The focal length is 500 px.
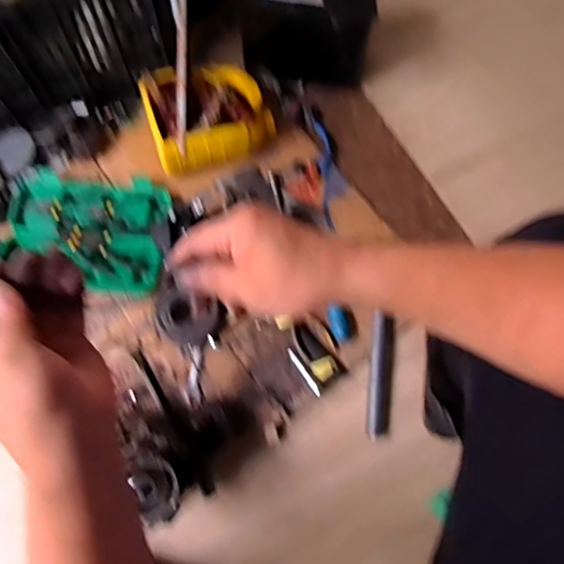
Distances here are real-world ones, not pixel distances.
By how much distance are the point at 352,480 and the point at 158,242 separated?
1.680 ft

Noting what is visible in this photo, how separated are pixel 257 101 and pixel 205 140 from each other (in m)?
0.145

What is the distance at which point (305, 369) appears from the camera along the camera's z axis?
0.837 metres

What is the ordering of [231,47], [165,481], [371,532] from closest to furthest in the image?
[165,481] → [371,532] → [231,47]

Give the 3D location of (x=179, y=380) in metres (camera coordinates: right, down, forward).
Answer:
(-0.175, 0.167, 0.841)

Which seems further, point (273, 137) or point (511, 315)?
point (273, 137)

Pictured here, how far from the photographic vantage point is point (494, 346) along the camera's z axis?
13.87 inches

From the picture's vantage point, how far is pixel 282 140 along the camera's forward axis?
988mm

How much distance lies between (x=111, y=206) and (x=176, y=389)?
36.3cm

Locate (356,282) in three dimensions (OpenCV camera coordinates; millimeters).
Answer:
(48, 0, 325)

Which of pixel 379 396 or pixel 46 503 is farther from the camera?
pixel 379 396

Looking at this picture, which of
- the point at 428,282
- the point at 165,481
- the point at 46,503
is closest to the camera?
the point at 46,503

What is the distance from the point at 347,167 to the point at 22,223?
0.634 metres

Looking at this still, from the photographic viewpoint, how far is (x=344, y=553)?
795mm

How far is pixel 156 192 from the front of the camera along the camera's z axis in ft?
3.010

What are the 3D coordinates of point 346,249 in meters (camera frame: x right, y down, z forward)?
(0.042, -0.022, 0.327)

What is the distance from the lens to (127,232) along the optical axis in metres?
0.898

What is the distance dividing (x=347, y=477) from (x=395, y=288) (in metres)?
0.583

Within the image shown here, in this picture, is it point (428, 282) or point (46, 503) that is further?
point (428, 282)

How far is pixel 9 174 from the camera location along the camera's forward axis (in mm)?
948

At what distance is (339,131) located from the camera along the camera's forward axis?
1.000 m

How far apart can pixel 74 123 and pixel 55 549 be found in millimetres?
843

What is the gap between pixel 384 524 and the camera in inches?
31.87
